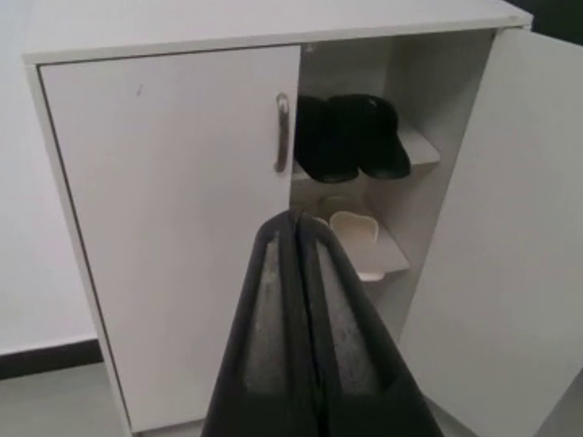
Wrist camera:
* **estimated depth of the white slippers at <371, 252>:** 811 mm
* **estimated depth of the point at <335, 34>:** 468 mm
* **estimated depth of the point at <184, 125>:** 474 mm
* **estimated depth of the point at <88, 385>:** 945 mm
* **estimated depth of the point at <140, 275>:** 565 mm
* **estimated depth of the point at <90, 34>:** 424 mm
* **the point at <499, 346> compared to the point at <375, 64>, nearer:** the point at <499, 346>
